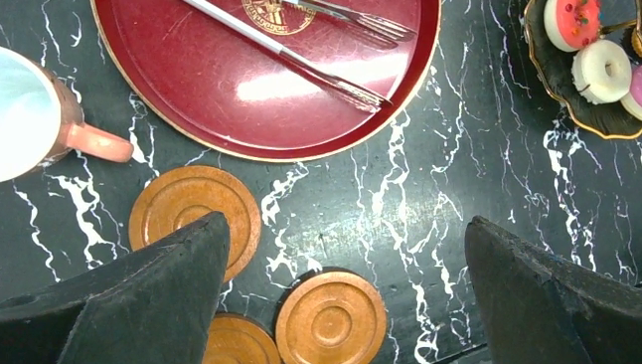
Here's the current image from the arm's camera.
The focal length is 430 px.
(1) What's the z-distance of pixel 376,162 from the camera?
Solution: 16.7 inches
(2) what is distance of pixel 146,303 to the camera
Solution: 3.7 inches
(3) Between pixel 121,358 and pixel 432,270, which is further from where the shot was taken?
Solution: Pixel 432,270
